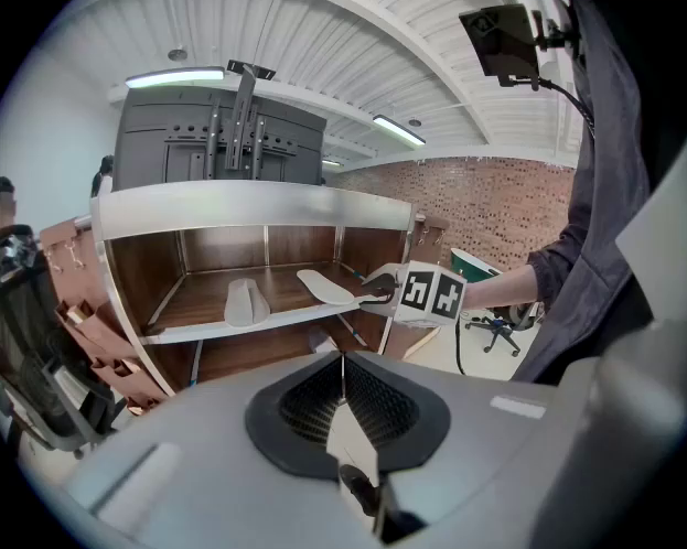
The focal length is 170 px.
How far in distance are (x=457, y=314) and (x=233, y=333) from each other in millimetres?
443

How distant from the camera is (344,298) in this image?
18.93 inches

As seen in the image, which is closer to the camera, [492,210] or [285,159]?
[285,159]

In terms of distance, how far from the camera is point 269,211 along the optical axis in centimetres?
27.1

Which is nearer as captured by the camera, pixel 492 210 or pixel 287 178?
pixel 287 178

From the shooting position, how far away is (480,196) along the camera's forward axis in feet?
7.625

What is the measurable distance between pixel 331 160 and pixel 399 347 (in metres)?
5.753

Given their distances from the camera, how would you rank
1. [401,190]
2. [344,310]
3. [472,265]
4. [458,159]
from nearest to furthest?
[344,310], [472,265], [458,159], [401,190]

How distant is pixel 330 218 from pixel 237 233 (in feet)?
1.615

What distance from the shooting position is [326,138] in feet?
11.262

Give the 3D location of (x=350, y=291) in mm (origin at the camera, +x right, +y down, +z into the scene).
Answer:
(23, 59, 573)

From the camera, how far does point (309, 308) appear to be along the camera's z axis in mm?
454

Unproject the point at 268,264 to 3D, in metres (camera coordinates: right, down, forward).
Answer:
(-0.340, -0.047, 0.717)

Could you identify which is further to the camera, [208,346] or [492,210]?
[492,210]

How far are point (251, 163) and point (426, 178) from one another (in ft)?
12.351

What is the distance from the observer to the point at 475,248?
254.9 cm

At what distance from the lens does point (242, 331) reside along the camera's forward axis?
0.343m

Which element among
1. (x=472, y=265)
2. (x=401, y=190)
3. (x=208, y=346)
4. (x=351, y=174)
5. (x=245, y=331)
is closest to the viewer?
(x=245, y=331)

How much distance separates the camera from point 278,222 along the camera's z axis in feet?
0.940

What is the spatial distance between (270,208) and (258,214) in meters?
0.023

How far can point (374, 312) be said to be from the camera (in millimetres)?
326

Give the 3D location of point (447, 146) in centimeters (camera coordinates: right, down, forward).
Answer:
(214.5, -266.3, 259.0)

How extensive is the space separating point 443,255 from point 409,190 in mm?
1765
